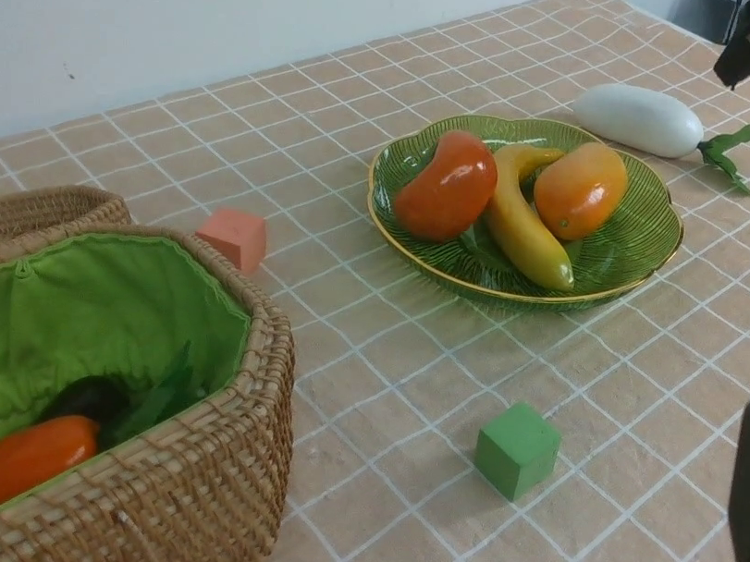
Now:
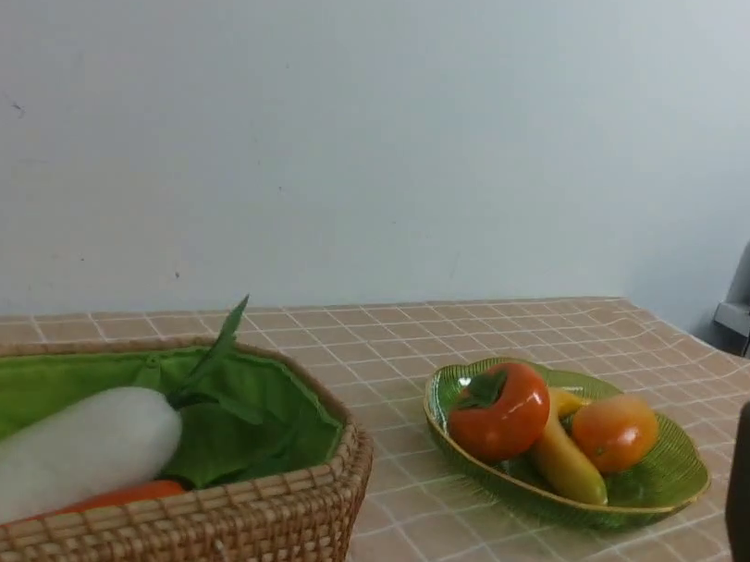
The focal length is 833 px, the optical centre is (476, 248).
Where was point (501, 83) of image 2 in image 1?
out of view
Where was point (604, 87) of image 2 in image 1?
out of view
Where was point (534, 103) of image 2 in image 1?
out of view
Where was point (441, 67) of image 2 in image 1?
out of view
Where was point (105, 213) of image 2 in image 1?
out of view
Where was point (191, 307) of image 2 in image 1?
[101, 107]
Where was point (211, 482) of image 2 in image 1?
[131, 379]
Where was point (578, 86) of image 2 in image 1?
out of view
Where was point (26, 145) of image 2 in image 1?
out of view
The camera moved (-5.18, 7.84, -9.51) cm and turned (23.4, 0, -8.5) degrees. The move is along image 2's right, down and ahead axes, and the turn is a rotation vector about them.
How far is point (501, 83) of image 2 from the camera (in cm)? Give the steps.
Match in image 1: out of view, so can't triangulate
Depth by eye: about 100.0 cm
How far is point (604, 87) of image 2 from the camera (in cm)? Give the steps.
Match in image 1: out of view, so can't triangulate
Depth by eye: about 110.7 cm
